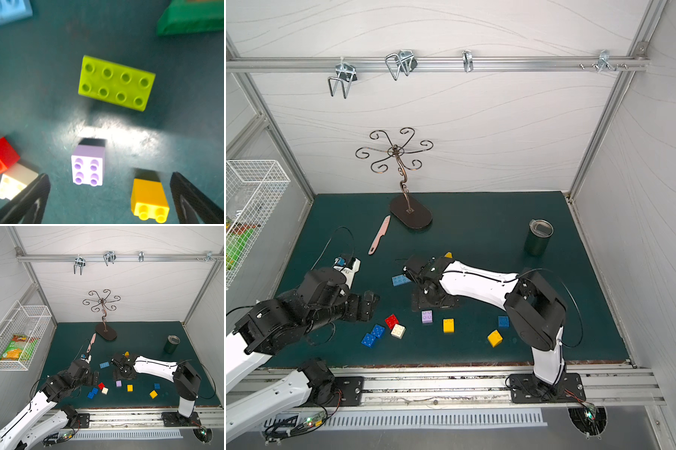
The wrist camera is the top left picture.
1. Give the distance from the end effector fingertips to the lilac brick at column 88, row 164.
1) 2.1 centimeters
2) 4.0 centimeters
2) 4.0 centimeters
